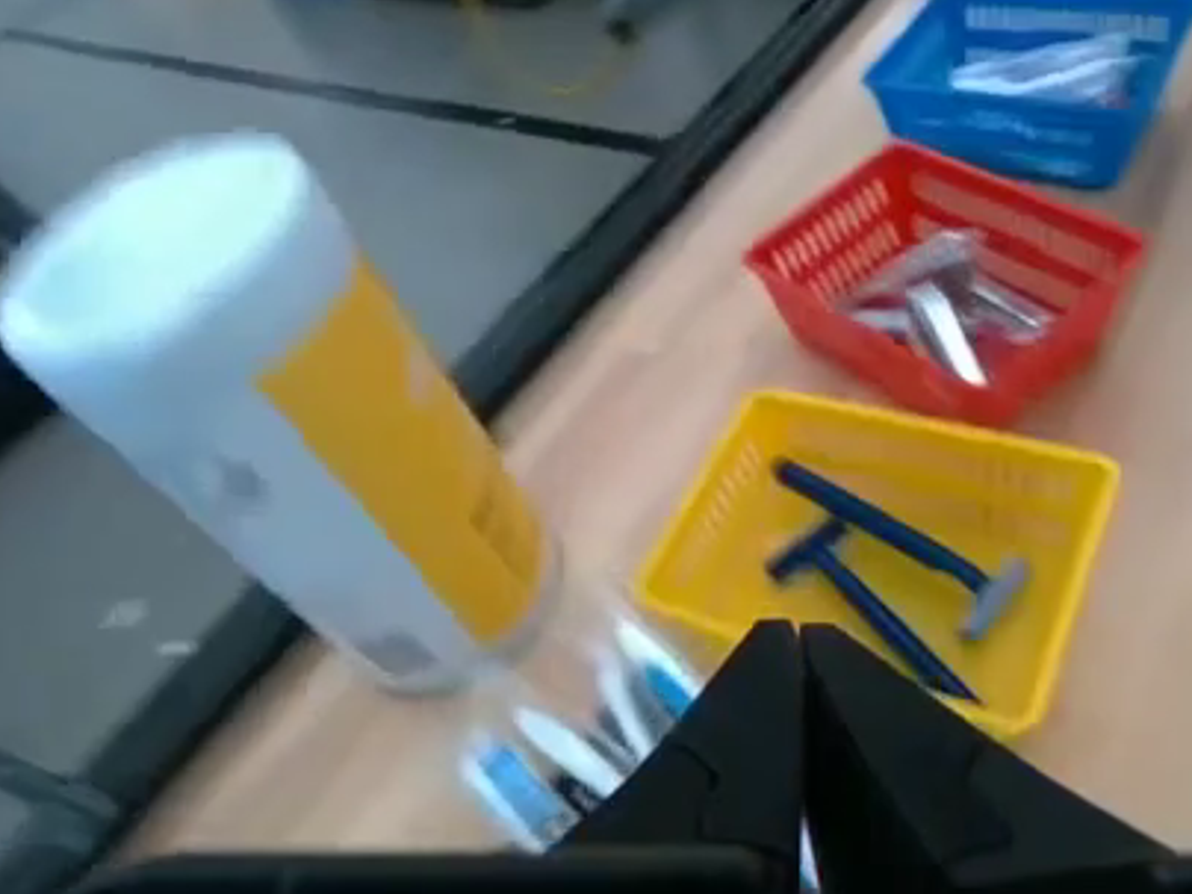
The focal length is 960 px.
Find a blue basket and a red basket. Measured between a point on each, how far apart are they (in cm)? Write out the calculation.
Blue basket: pixel (1063, 143), depth ~ 49.5 cm
Red basket: pixel (1063, 252), depth ~ 44.2 cm
Difference in the image plane ~ 7.4 cm
Depth difference = 49.5 - 44.2 = 5.3 cm
Straight-line distance = sqrt(difference in the image plane**2 + depth difference**2) = sqrt(7.4**2 + 5.3**2) = 9.1 cm
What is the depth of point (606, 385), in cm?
52.6
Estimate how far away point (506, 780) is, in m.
0.381
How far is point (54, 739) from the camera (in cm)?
177.8
